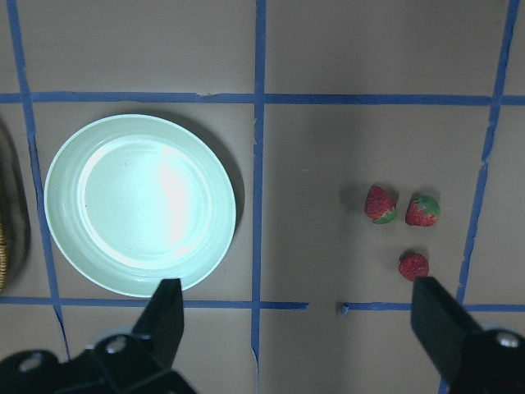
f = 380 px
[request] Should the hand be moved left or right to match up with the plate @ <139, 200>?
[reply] Left, judging by the image.
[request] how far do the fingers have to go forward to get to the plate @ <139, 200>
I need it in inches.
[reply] Roughly 9.9in ahead of the tips.
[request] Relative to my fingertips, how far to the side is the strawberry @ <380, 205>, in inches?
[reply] Just about 3.7in right.
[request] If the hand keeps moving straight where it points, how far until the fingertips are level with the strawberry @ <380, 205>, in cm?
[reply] Estimated 23.1cm.
